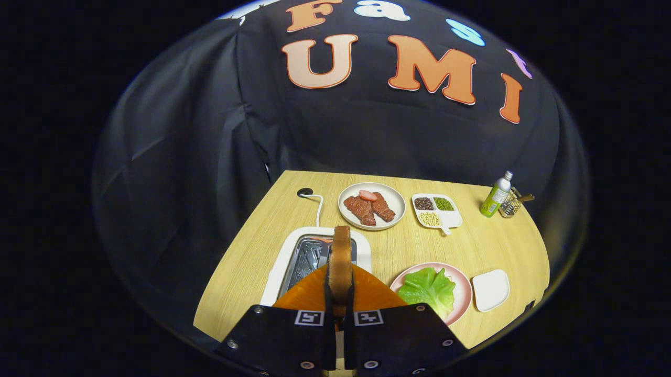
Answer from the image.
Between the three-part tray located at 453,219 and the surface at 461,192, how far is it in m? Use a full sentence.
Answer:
distance from the surface at 461,192 to the three-part tray located at 453,219 is roughly 0.236 m
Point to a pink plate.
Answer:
464,293
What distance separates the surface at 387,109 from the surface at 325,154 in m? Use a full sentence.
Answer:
The Euclidean distance from the surface at 387,109 to the surface at 325,154 measures 0.380 m.
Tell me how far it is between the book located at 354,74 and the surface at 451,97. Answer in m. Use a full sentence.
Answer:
No book in view, so I can't say.
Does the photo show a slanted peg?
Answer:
No.
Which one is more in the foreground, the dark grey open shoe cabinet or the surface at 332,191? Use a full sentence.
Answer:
I'd need a view that shows the dark grey open shoe cabinet, and this one doesn't.
